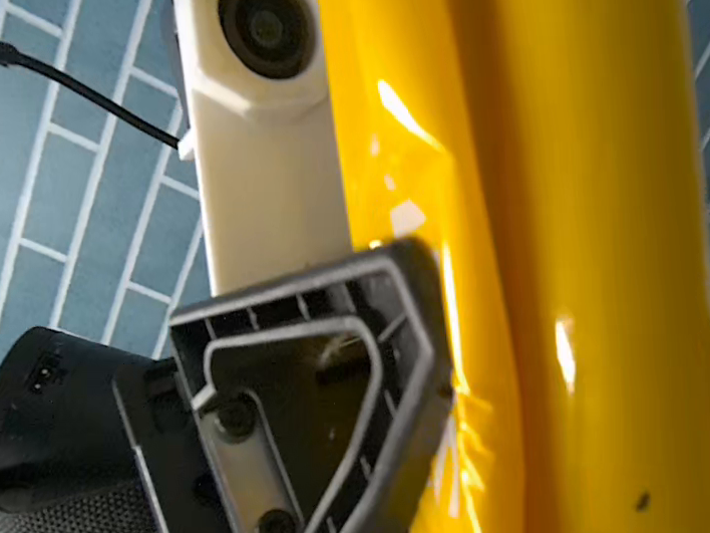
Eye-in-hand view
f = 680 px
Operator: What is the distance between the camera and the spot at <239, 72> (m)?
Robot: Roughly 0.147m.
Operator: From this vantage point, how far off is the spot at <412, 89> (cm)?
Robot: Roughly 7.4cm.
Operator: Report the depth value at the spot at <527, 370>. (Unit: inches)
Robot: Roughly 2.9in.
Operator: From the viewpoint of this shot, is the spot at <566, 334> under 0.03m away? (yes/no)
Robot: No.
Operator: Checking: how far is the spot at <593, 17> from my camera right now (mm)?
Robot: Roughly 65mm.
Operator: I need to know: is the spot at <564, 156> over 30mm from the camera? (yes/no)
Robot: Yes.
